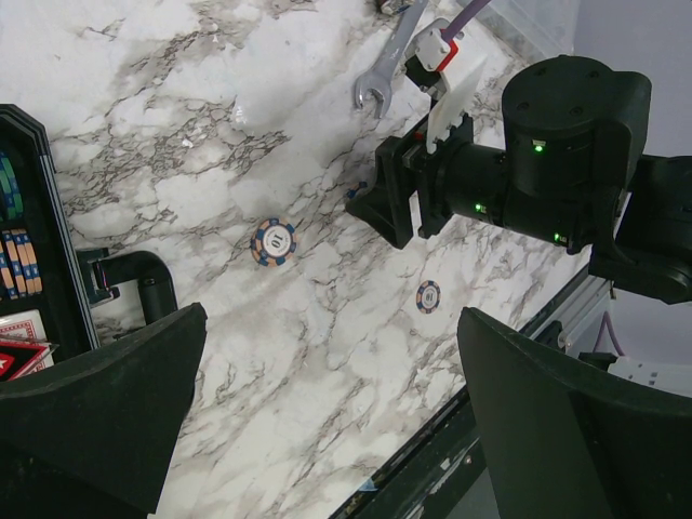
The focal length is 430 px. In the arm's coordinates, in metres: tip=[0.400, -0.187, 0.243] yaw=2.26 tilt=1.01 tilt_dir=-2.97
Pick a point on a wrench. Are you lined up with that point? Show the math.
Wrench: pixel (375, 81)
Where the gripper would land if lowered straight down: (169, 279)
Offset right in the picture ≈ 0.202 m
Offset up in the picture ≈ 0.189 m
Picture right, in the arm's axes = (cos(yaw), sin(yaw)) = (cos(2.26), sin(2.26)) = (-0.636, 0.772)
Picture up, in the arm's axes = (-sin(yaw), cos(yaw)) = (-0.772, -0.636)
Move = offset right × picture right + offset up × picture up = 0.202 × (-0.636, 0.772) + 0.189 × (-0.772, -0.636) = (-0.274, 0.036) m
Goal = tip + move = (0.400, -0.187) + (-0.274, 0.036) = (0.126, -0.151) m
Distance to move = √((-0.274)² + 0.036²) = 0.276 m
Lined up (within 0.02 m)? 0.276 ≥ 0.02, so no
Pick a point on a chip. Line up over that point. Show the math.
Chip: pixel (428, 292)
Where the gripper would land if lowered straight down: (169, 279)
Offset right in the picture ≈ 0.301 m
Offset up in the picture ≈ -0.033 m
Picture right, in the arm's axes = (cos(yaw), sin(yaw)) = (cos(2.26), sin(2.26)) = (-0.636, 0.772)
Picture up, in the arm's axes = (-sin(yaw), cos(yaw)) = (-0.772, -0.636)
Move = offset right × picture right + offset up × picture up = 0.301 × (-0.636, 0.772) + (-0.033) × (-0.772, -0.636) = (-0.166, 0.253) m
Goal = tip + move = (0.400, -0.187) + (-0.166, 0.253) = (0.234, 0.066) m
Distance to move = √((-0.166)² + 0.253²) = 0.303 m
Lined up already (within 0.02 m)? 0.303 ≥ 0.02, so no
